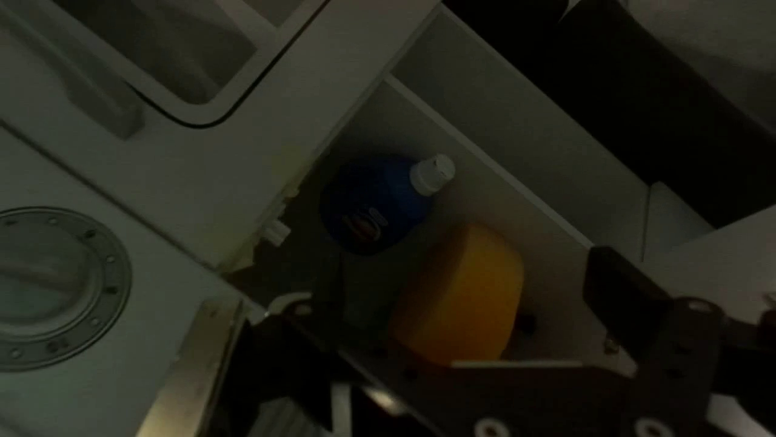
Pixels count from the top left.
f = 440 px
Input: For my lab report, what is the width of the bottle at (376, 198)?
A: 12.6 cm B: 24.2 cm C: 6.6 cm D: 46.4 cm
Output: C
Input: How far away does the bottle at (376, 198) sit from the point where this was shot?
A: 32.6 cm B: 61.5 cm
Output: A
